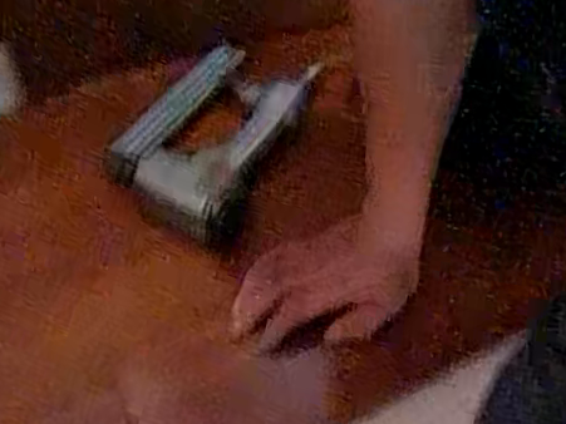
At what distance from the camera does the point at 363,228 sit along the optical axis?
680 millimetres

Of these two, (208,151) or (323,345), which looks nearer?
(323,345)

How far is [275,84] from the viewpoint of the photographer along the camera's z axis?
2.605 ft

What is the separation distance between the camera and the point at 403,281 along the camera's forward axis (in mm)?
658

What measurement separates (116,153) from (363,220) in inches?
9.92

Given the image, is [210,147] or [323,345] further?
[210,147]

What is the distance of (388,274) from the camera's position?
662 mm

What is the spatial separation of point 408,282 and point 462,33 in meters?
0.234

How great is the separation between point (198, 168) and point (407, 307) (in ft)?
0.822

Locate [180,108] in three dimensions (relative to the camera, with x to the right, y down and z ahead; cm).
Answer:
(-10.7, -10.8, 78.1)

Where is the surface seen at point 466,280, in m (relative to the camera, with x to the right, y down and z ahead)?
(0.154, 0.057, 0.635)

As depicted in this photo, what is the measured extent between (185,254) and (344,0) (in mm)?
314

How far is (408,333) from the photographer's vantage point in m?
0.639

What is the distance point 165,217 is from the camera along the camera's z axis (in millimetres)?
722

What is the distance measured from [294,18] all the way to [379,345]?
36.7 centimetres

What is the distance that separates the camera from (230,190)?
2.442ft

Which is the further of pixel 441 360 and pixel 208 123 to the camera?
pixel 208 123

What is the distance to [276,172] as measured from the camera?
75.1cm

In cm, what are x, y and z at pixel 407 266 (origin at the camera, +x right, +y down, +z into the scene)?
(10.9, 4.8, 66.2)

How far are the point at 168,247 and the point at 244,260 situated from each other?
0.238 ft

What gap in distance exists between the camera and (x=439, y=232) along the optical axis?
650 mm
